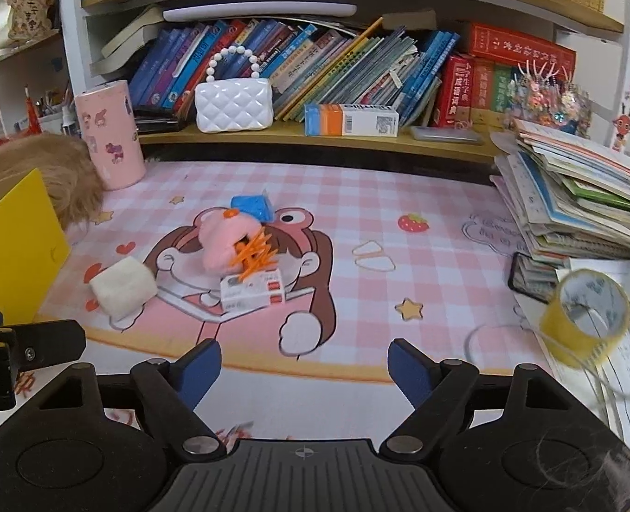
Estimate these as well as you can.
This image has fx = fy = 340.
**Distance of the point at (42, 163) from the lens? Tell me briefly.**
38.5 cm.

**quick q: the point at (210, 308) under 62 cm from the cam?**
yes

**What distance separates the point at (395, 2) from the camera? Tell me briefly.**
Depth: 47.0 cm.

**Guess how far the point at (379, 410) is from the lens. Tell me briefly.**
21.6 cm from the camera.

**Is the point at (253, 288) more in the foreground than the point at (499, 495)?**
no

**Using depth, how far is the point at (379, 410) from the point at (581, 296)? Tell me briefly.**
They're about 22.9 cm apart.

